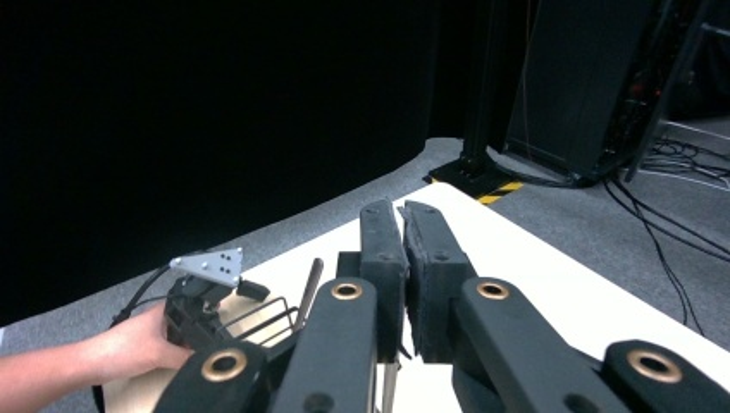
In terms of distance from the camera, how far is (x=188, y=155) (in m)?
1.084

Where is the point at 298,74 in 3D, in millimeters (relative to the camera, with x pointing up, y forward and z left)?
(413, 1176, 206)

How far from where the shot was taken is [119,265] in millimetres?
1121

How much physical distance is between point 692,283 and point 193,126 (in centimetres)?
167.3

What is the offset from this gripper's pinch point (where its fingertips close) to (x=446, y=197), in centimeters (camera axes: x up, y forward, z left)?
(2.3, 57.2, -14.2)

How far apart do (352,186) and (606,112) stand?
3.487ft

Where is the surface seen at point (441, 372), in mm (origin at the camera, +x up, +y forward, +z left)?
(-188, 420, -87)

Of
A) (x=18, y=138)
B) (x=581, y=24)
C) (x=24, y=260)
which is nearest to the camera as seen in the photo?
(x=18, y=138)

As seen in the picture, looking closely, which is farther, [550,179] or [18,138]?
[550,179]

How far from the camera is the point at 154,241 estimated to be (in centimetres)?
114.6

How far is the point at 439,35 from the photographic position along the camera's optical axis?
1.556 meters

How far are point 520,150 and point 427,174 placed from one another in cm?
48.6

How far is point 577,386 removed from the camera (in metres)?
0.048

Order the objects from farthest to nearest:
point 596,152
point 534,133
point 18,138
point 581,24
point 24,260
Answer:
point 534,133 > point 596,152 > point 581,24 > point 24,260 > point 18,138

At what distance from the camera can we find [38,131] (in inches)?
33.84

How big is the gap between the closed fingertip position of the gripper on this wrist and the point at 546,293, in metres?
0.464

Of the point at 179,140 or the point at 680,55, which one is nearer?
the point at 179,140

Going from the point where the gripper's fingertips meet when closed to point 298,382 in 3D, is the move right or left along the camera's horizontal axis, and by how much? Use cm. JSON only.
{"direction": "left", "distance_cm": 1.7}

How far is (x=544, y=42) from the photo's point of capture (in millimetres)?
1488

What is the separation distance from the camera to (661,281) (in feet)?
4.141

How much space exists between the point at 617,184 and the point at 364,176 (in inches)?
46.47

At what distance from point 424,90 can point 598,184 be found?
94.4 centimetres

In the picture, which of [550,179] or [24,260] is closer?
[24,260]

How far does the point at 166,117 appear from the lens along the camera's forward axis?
3.291 ft

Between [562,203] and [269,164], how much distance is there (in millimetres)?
1250

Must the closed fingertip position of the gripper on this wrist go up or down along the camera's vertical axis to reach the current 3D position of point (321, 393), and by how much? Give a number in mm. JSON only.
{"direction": "down", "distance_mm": 17}

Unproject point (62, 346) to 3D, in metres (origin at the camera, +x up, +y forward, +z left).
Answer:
(-0.140, 0.368, 0.299)
